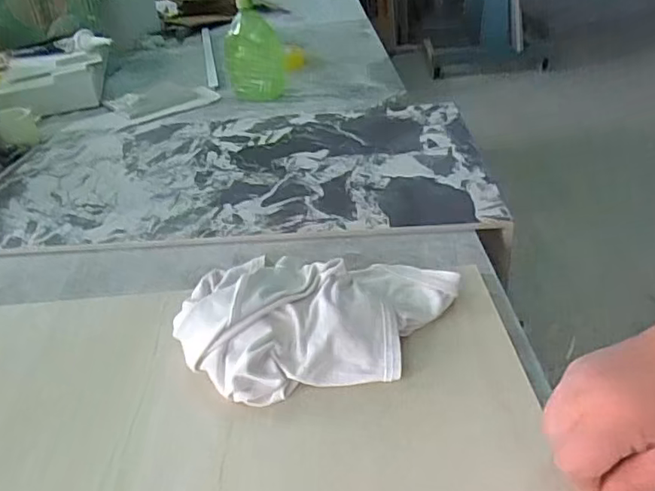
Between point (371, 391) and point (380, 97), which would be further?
point (380, 97)

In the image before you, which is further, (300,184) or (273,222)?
(300,184)

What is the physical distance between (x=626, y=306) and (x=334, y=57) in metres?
1.152

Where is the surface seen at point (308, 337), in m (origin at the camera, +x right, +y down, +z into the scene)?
(-0.016, 0.076, 0.473)

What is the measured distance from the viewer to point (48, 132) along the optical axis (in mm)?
1016

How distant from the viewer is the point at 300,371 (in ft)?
1.509

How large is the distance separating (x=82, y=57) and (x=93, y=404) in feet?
3.107

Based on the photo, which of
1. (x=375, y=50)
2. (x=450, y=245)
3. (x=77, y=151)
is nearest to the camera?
(x=450, y=245)

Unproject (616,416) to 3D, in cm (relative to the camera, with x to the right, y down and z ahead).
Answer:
(16.3, 9.6, 33.4)

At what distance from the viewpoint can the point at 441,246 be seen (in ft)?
2.111

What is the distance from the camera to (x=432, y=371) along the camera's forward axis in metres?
0.477

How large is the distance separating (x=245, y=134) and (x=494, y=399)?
25.00 inches

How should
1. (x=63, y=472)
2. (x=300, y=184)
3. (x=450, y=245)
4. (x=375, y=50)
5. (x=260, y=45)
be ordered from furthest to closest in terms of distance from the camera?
(x=375, y=50) > (x=260, y=45) > (x=300, y=184) > (x=450, y=245) > (x=63, y=472)

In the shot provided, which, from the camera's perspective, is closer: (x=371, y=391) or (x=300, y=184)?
(x=371, y=391)

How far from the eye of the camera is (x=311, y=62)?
1.294m

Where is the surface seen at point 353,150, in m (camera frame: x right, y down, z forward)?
(0.039, -0.143, 0.856)

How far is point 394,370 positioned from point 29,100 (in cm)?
95.3

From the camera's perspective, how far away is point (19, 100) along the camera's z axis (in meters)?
1.068

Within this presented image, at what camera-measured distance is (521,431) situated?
0.424m

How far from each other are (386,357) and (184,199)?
0.407 m

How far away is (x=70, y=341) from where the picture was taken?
0.548 meters

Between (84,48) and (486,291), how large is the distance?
3.413ft

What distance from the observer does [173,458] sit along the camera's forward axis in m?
0.424
